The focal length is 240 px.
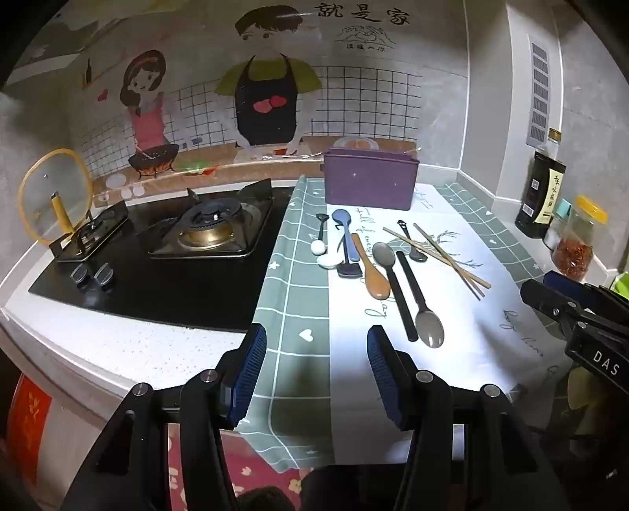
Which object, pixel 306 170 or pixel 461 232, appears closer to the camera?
pixel 461 232

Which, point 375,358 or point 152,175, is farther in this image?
point 152,175

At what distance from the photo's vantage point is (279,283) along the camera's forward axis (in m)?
0.29

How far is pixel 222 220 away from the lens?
375 millimetres

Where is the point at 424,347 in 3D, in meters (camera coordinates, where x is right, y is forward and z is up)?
(0.112, 0.222, -0.085)

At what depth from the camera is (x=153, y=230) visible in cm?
33.7

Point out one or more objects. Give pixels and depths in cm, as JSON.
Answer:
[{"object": "cloth", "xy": [299, 275], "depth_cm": 31.0}]

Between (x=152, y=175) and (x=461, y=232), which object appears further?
(x=152, y=175)

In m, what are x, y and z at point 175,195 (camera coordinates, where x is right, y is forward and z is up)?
(-0.405, 0.598, 0.203)

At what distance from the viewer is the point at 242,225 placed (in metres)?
0.41

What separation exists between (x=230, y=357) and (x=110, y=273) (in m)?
0.38

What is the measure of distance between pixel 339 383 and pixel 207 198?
524mm

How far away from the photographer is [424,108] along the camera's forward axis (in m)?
0.49

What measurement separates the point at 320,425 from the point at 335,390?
0.04 metres

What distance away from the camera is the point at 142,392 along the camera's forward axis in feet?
0.20

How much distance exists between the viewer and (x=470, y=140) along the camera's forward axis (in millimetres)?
491

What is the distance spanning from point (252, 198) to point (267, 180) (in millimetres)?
50

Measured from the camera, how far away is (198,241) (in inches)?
14.67
